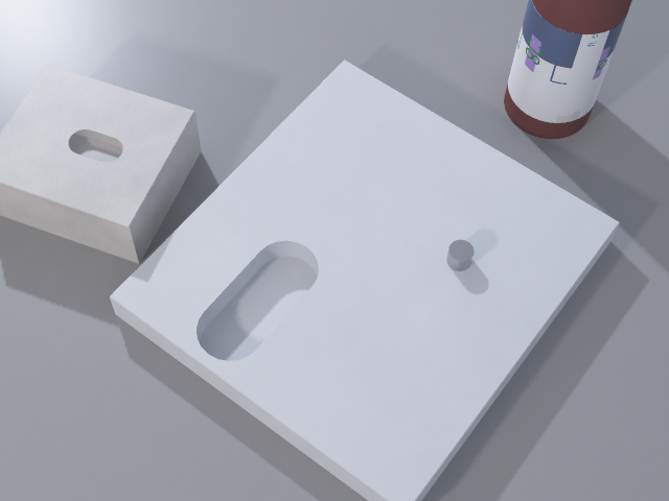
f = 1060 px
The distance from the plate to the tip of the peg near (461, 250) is 0.010 metres.
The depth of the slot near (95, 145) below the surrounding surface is 0.007 metres.
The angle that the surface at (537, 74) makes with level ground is 90 degrees.
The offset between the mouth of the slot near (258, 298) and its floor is 0.016 metres.
